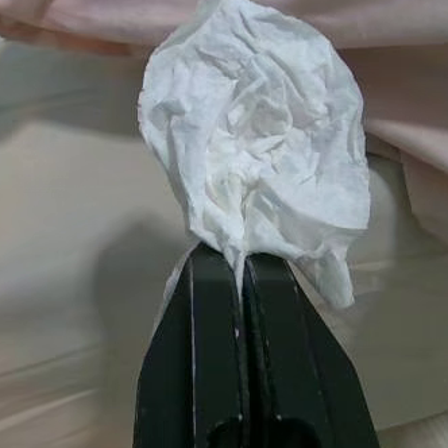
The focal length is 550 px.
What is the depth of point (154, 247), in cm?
20.2
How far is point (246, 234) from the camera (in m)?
0.101
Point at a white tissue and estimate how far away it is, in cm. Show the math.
Location: (253, 100)
Endpoints: (140, 120), (364, 159)
Apparent span = √((364 - 140)² + (159 - 120)²) = 227 px
Actual span ≈ 4.7 cm
Depth = focal length · actual span / apparent span = 550 · 4.7 / 227 = 11.4 cm
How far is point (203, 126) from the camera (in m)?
0.110
